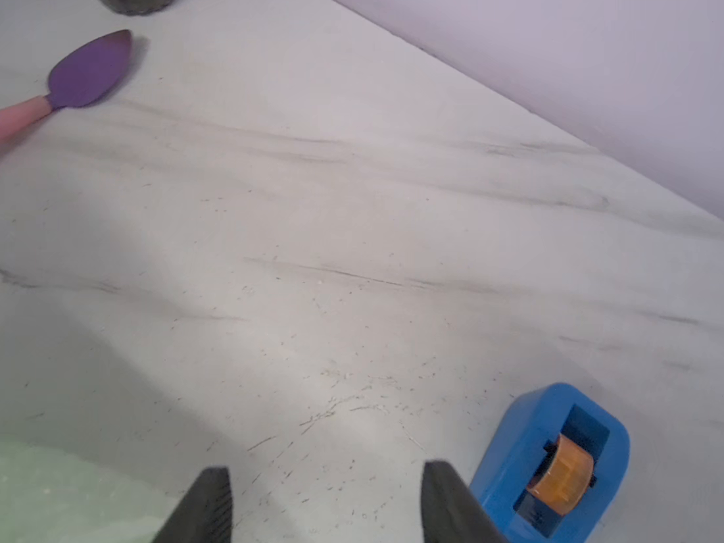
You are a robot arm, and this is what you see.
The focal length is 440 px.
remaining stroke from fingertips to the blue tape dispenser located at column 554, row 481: 9.8 centimeters.
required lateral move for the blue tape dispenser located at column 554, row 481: Right.
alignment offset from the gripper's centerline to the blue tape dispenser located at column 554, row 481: Right 12.4 centimeters / down 12.9 centimeters.
